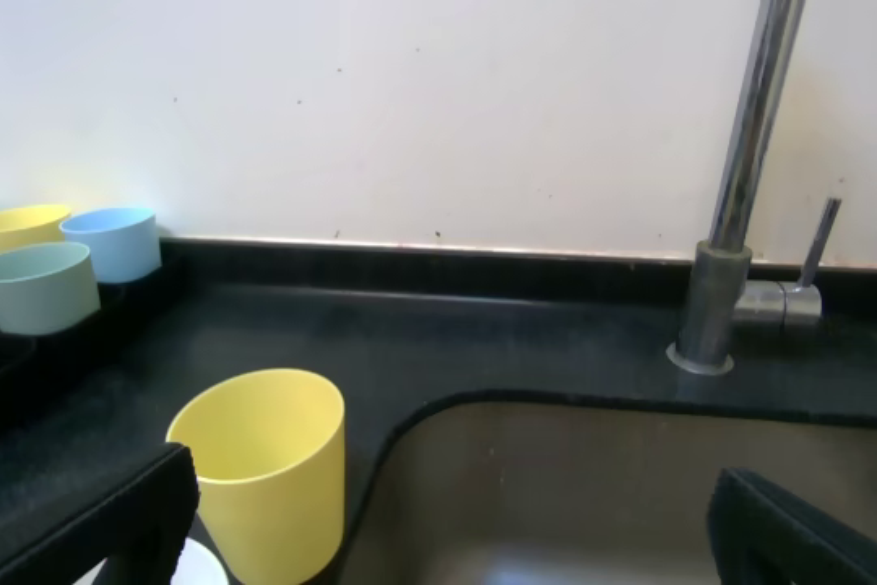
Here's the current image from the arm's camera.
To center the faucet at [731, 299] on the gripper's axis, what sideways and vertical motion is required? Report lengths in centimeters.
19.3 cm right, 10.6 cm down.
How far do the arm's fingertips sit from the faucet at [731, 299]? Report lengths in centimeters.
Approximately 34.1 cm.
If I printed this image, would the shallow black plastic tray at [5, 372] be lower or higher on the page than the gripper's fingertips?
Higher.
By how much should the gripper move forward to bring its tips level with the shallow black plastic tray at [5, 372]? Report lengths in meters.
Approximately 0.203 m.
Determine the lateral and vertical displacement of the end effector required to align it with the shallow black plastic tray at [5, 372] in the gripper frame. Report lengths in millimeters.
297 mm left, 134 mm down.
